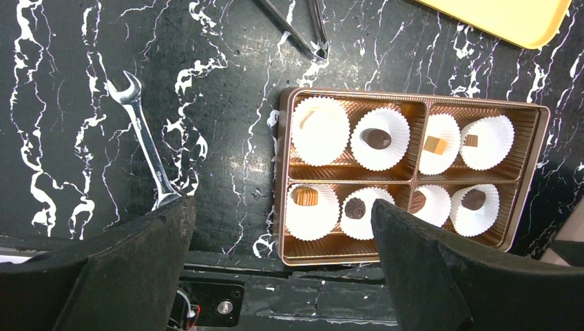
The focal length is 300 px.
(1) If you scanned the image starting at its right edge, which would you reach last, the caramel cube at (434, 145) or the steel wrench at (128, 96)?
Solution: The steel wrench
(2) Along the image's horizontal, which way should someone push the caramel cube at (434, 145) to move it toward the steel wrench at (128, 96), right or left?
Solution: Left
